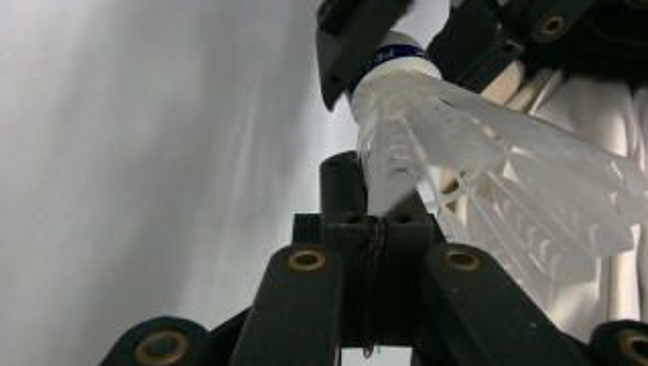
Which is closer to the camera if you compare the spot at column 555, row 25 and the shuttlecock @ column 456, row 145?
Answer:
the shuttlecock @ column 456, row 145
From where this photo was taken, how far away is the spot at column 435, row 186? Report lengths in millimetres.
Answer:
approx. 83 mm
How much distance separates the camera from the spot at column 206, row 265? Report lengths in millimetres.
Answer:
approx. 173 mm
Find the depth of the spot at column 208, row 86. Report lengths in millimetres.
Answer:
approx. 189 mm
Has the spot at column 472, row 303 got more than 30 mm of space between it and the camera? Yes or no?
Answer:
yes
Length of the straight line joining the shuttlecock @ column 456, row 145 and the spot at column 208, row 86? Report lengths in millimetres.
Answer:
approx. 133 mm
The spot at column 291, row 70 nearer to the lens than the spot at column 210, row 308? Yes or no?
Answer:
no
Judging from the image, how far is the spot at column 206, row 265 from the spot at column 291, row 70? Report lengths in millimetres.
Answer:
approx. 96 mm
